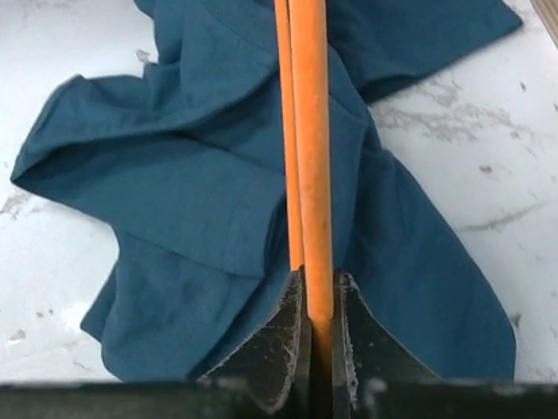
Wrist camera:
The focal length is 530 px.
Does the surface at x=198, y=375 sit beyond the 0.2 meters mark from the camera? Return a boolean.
True

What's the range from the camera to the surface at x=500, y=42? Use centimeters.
The distance between the lens and the surface at x=500, y=42 is 31.4 centimeters.

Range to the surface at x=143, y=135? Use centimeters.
Measured from the camera, the surface at x=143, y=135 is 27.5 centimeters away.

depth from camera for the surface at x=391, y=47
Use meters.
In camera coordinates, the surface at x=391, y=47 has a depth of 0.319 meters.

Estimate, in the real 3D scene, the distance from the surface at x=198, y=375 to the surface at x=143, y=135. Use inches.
As the crow flies, the surface at x=198, y=375 to the surface at x=143, y=135 is 4.8 inches.

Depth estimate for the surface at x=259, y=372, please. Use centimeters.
The z-distance from the camera to the surface at x=259, y=372 is 8.2 centimeters.

